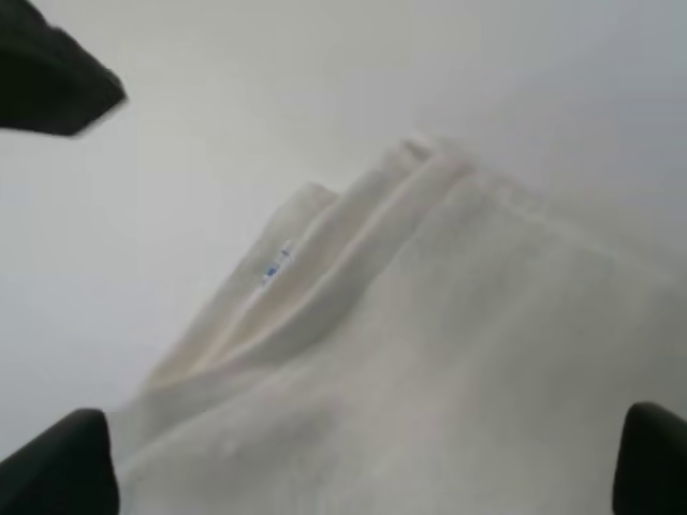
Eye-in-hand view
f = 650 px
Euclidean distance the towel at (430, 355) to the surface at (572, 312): 5.4 centimetres.
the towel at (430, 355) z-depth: 25.2 centimetres.
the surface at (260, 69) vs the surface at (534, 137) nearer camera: The surface at (534, 137).
